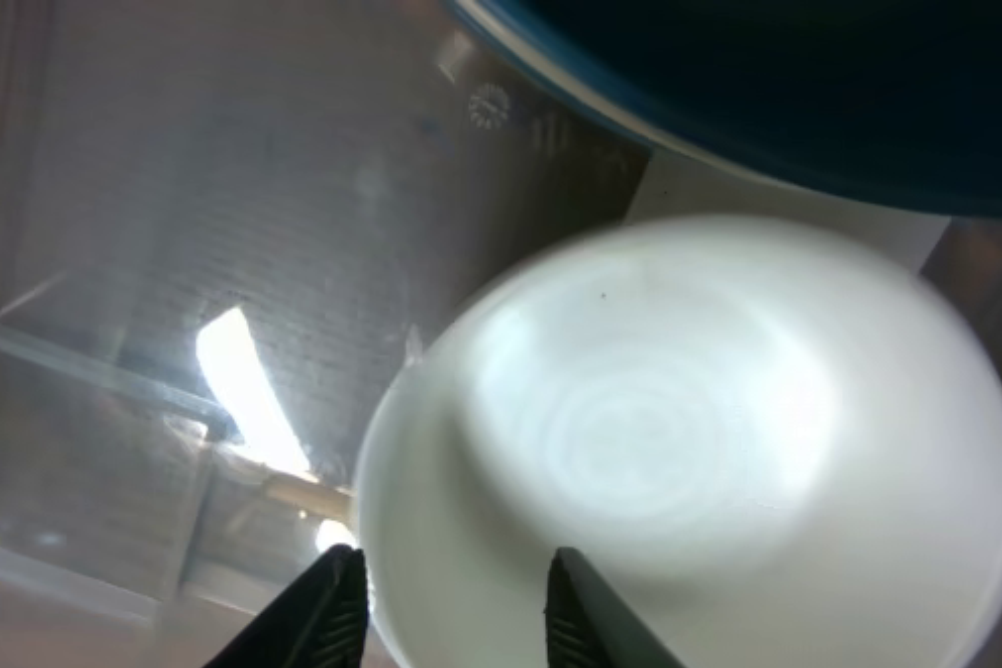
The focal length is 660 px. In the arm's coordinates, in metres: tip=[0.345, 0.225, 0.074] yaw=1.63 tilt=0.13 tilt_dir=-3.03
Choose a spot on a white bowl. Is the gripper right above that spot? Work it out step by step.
White bowl: pixel (704, 406)
Where the gripper would land: (451, 434)
Offset right in the image ≈ 0.058 m
Offset up in the image ≈ 0.008 m
Image right, in the arm's axes = (cos(yaw), sin(yaw)) = (cos(1.63), sin(1.63)) = (-0.059, 0.998)
Image up, in the arm's axes = (-sin(yaw), cos(yaw)) = (-0.998, -0.059)
Move = offset right · image right + offset up · image up = 0.058 · (-0.059, 0.998) + 0.008 · (-0.998, -0.059) = (-0.011, 0.057) m
Target = tip + move = (0.345, 0.225) + (-0.011, 0.057) = (0.334, 0.282) m
Distance to move = √((-0.011)² + 0.057²) = 0.058 m
Lined up (within 0.02 m)? 0.058 ≥ 0.02, so no
